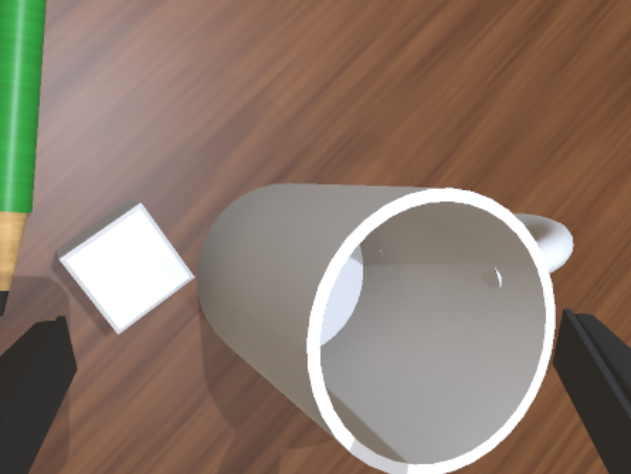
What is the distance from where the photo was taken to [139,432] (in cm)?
22.9

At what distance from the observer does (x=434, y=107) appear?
265 millimetres

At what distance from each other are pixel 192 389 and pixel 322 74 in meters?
0.12

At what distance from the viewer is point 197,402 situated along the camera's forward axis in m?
0.24

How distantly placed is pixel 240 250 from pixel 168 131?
5.8 centimetres

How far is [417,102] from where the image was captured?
262 millimetres

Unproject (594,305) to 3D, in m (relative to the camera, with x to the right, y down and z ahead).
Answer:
(0.131, 0.032, 0.309)

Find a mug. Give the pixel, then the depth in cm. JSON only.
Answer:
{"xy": [393, 315], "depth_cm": 22.9}

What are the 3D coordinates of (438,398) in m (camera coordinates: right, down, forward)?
(0.035, 0.045, 0.185)

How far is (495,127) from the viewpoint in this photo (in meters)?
0.28

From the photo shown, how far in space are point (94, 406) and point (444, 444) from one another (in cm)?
12.3

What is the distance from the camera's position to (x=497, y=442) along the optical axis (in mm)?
162

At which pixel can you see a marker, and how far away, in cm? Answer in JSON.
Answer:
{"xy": [13, 122], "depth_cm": 19.2}

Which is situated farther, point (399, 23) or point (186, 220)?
point (399, 23)

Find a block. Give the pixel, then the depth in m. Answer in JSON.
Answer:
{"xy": [125, 264], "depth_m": 0.194}

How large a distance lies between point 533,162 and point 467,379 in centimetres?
13.8

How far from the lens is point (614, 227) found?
1.017 feet

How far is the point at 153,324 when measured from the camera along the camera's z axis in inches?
8.96
